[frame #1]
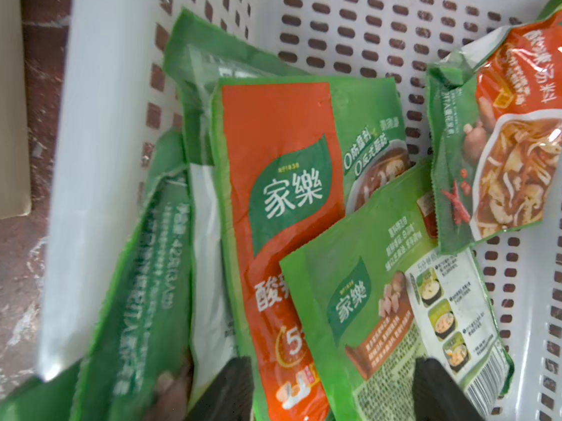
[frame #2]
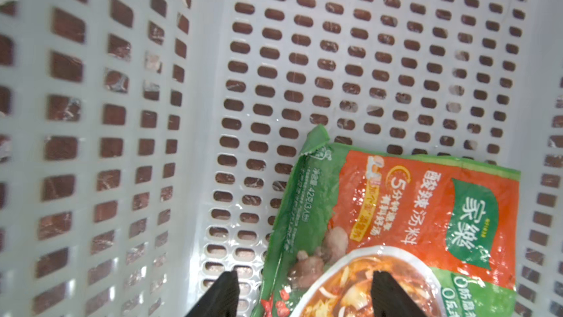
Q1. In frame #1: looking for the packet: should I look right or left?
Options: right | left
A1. right

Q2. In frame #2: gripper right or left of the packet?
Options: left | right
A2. left

